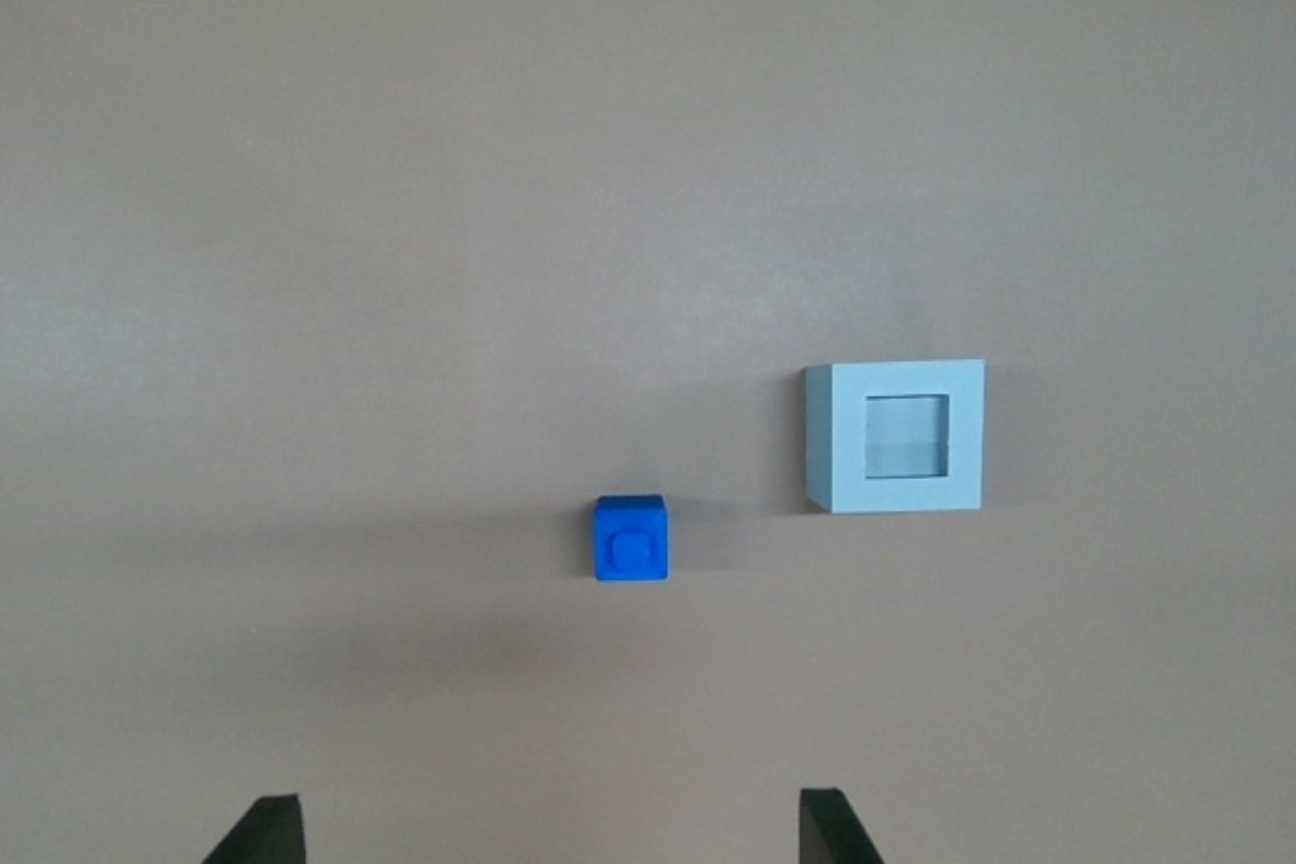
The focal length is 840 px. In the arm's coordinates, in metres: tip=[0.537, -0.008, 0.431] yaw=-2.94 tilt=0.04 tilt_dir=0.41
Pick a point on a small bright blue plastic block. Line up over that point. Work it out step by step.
Small bright blue plastic block: at (629, 525)
Going straight down, the gripper lands at: (623, 494)
Error right in the image ≈ 0.005 m
Error up in the image ≈ -0.013 m
Image right, in the arm's axes = (cos(yaw), sin(yaw)) = (cos(-2.94), sin(-2.94)) = (-0.980, -0.200)
Image up, in the arm's axes = (-sin(yaw), cos(yaw)) = (0.200, -0.980)
Move = error right × image right + error up × image up = 0.005 × (-0.980, -0.200) + (-0.013) × (0.200, -0.980) = (-0.007, 0.012) m
New position = tip + move = (0.537, -0.008) + (-0.007, 0.012) = (0.530, 0.004) m
Distance to move = √((-0.007)² + 0.012²) = 0.014 m
Lined up before the move (within 0.02 m)? 0.014 < 0.02, so yes
